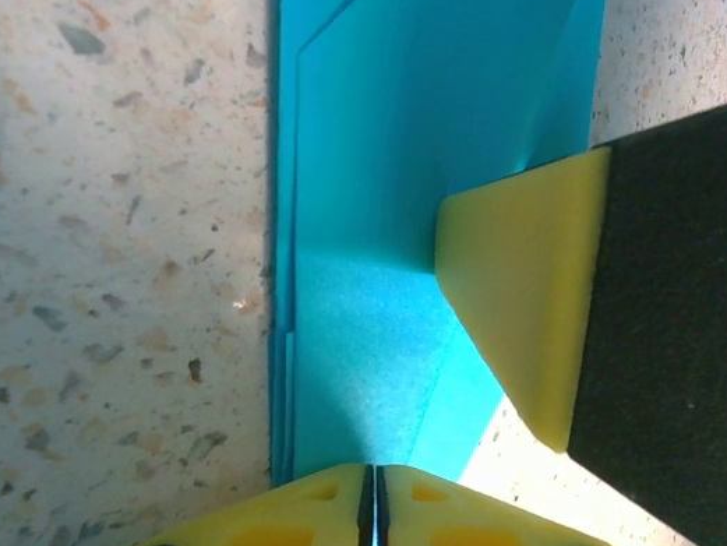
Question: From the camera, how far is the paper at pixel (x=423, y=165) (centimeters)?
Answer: 9.7 centimeters

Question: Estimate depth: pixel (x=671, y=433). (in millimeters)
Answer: 52 millimeters

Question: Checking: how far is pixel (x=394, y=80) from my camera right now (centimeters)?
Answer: 8.9 centimeters

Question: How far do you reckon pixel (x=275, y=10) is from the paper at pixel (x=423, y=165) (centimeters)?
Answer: 3.6 centimeters

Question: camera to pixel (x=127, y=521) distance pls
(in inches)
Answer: 2.9 inches

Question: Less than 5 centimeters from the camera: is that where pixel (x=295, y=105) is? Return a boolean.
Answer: false

